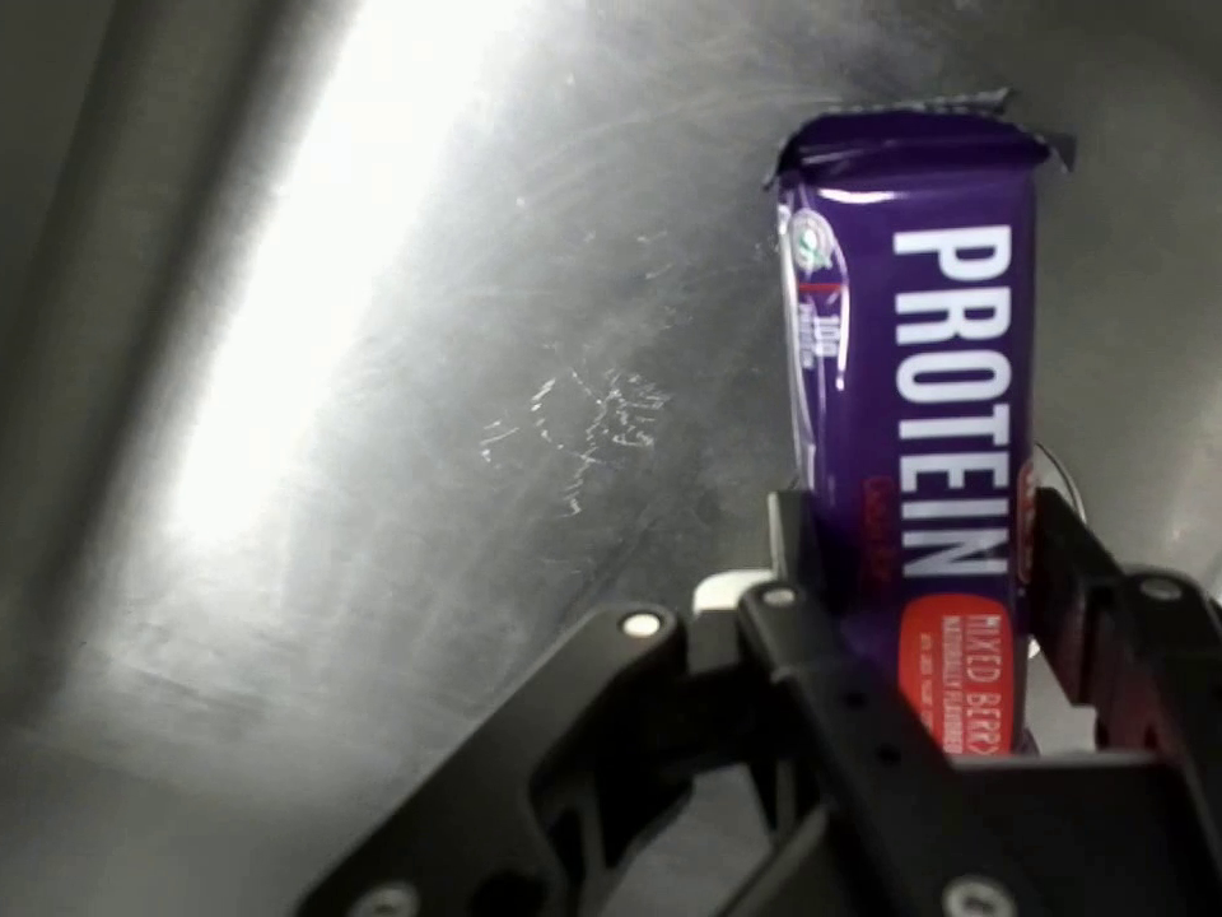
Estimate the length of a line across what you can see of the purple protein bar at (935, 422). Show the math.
True size ≈ 3.6 cm
Edge pixels: (793, 415), (1028, 428)
Size in pixels = √((1028 - 793)² + (428 - 415)²) = 235 px
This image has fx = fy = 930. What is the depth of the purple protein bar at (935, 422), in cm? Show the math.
Distance from the camera = focal length · true size / size in pixels = 930 · 3.6 / 235 = 14.2 cm
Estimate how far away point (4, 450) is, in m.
0.270
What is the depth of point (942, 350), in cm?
13.6
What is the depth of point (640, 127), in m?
0.273
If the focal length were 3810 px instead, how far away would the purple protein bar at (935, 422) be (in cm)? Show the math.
Distance from the camera = focal length · true size / size in pixels = 3810 · 3.6 / 235 = 58.4 cm
